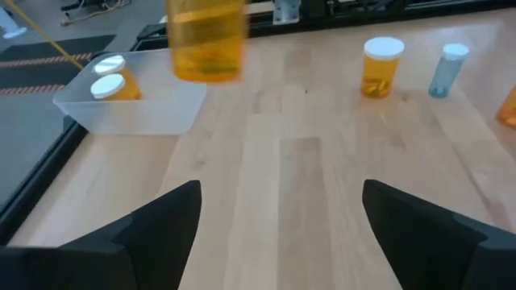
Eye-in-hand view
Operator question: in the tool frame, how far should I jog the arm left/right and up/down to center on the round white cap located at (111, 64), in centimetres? 23.2 left, 4.1 up
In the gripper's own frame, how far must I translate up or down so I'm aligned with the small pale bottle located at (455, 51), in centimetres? 5.8 up
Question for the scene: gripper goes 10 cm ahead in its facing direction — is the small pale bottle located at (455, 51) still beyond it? yes
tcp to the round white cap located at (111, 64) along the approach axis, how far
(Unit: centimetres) 30.6
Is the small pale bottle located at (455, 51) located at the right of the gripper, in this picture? yes
